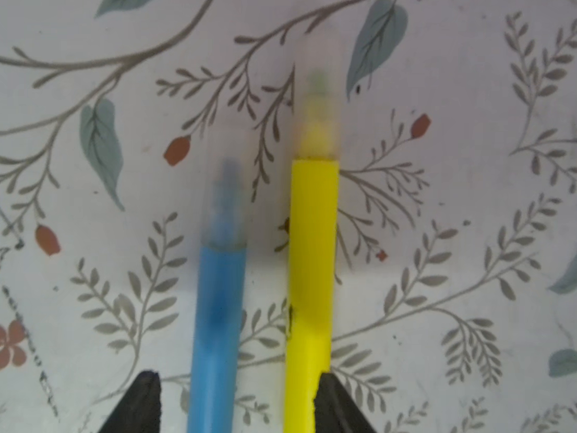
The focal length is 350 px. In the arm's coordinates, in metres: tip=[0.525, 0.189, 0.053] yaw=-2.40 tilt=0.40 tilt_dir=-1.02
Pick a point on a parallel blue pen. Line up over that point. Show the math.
Parallel blue pen: at (216, 322)
Where the gripper would land: (228, 355)
Error right in the image ≈ -0.004 m
Error up in the image ≈ 0.010 m
Image right, in the arm's axes = (cos(yaw), sin(yaw)) = (cos(-2.40), sin(-2.40)) = (-0.737, -0.675)
Image up, in the arm's axes = (-sin(yaw), cos(yaw)) = (0.675, -0.737)
Move = error right × image right + error up × image up = -0.004 × (-0.737, -0.675) + 0.010 × (0.675, -0.737) = (0.010, -0.005) m
Target = tip + move = (0.525, 0.189) + (0.010, -0.005) = (0.535, 0.184) m
Length of the move = √(0.010² + (-0.005)²) = 0.011 m
Lined up before moving (within 0.02 m)? 0.011 < 0.02, so yes
